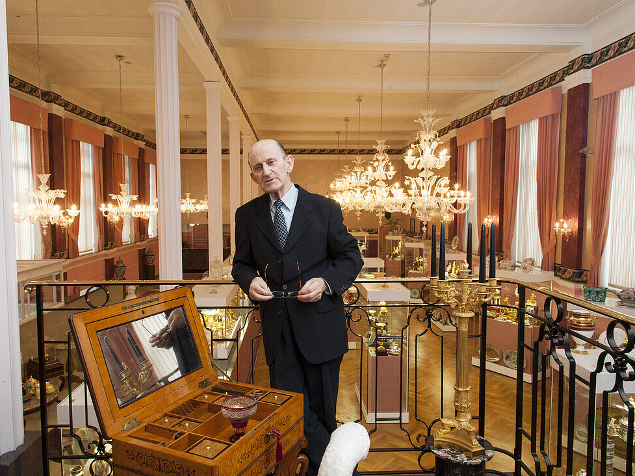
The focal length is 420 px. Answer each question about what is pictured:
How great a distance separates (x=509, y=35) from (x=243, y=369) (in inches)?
250

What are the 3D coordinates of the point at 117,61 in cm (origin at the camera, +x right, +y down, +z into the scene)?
(-379, -335, 785)

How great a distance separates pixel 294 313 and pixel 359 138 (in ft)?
52.3

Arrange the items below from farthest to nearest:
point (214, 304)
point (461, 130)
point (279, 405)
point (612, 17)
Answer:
point (461, 130), point (612, 17), point (214, 304), point (279, 405)

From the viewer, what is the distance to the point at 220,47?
671cm

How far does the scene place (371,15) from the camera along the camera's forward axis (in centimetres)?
614

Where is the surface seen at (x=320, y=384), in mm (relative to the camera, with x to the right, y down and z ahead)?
(10, 634, 1821)

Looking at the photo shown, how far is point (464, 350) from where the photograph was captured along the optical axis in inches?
84.0

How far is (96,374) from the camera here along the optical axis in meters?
1.26

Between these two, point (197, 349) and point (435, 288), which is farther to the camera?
point (435, 288)

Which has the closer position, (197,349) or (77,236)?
(197,349)

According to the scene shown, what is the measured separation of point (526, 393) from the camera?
570 centimetres

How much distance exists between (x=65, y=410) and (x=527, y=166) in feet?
29.3

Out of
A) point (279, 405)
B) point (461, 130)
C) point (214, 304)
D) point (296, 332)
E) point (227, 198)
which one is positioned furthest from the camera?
point (227, 198)

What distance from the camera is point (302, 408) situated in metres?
1.54

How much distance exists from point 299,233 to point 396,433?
3.76 metres

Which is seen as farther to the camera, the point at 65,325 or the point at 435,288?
the point at 65,325

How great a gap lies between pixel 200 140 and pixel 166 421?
690 inches

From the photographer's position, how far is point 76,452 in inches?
140

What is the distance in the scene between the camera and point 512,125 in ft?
29.8

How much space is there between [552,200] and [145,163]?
1268cm

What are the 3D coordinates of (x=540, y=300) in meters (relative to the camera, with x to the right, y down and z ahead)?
(3.76, 1.05, 7.27)

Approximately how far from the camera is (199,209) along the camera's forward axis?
13913 millimetres
